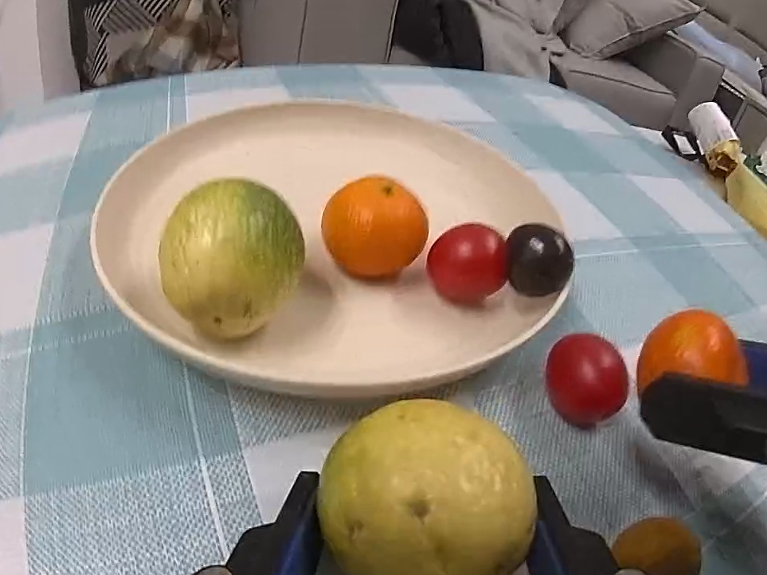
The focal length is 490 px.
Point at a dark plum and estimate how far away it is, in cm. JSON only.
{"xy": [541, 259], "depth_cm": 16.5}
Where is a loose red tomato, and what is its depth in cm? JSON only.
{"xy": [586, 377], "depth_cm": 15.4}
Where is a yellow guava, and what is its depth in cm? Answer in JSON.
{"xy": [427, 500], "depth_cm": 8.9}
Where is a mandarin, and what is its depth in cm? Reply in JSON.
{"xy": [687, 350], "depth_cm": 12.2}
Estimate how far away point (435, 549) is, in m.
0.087
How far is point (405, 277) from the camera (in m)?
0.195
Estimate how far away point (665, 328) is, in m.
0.130
